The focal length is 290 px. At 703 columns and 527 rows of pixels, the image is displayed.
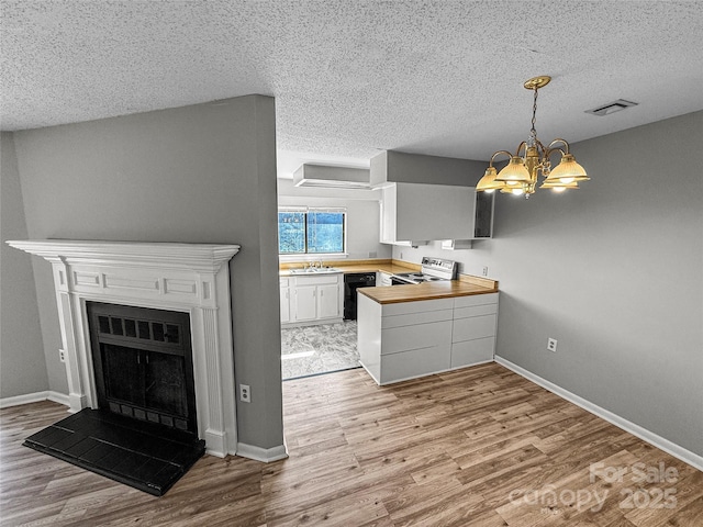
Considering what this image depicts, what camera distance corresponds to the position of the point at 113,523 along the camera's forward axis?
1.67m

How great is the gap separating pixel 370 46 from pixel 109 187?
2231mm

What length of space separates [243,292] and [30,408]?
258cm

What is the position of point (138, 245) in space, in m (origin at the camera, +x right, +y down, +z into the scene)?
(-1.48, -0.13, 2.04)

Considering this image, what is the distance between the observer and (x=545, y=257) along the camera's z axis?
3123 millimetres

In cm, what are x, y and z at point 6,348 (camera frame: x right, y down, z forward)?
(-319, 79, 271)

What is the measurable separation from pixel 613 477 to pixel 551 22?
2792mm

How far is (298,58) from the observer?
142 cm

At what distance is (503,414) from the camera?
2.70m

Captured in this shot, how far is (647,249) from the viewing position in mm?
2342

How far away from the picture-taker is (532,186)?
156 centimetres

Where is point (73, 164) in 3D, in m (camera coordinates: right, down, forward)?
(-2.26, -0.81, 2.38)

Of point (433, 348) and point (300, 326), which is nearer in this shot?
point (433, 348)

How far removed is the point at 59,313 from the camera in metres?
2.54

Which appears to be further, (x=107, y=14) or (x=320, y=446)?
(x=320, y=446)

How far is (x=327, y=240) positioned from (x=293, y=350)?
2.40 metres

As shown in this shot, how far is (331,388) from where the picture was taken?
10.2 feet

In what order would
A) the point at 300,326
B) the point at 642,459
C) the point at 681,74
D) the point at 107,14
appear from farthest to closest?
1. the point at 300,326
2. the point at 642,459
3. the point at 681,74
4. the point at 107,14

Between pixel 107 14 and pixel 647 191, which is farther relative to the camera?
pixel 647 191

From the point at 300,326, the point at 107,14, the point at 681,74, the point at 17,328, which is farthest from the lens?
the point at 300,326

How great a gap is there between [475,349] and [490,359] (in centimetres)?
31

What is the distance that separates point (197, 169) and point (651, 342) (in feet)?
12.2

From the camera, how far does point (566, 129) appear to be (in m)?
2.43
